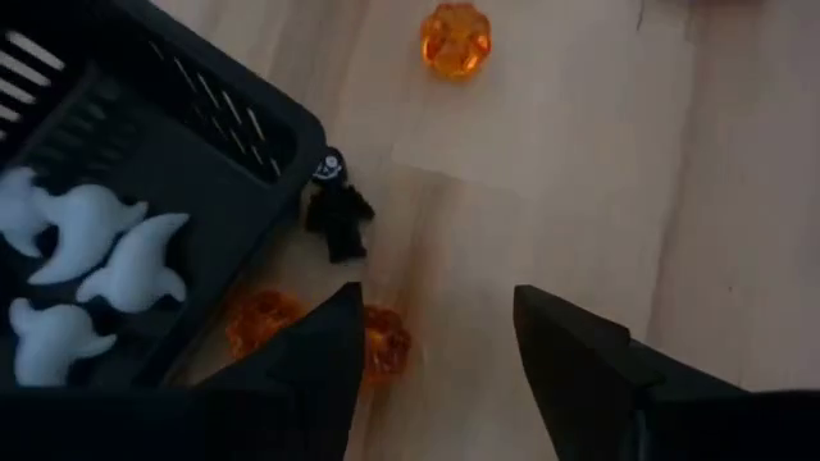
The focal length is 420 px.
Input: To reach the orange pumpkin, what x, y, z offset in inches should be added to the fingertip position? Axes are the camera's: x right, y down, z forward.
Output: [0.2, -3.3, 1.1]
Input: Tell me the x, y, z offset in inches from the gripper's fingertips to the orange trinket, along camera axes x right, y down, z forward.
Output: [-0.7, 0.5, 0.6]
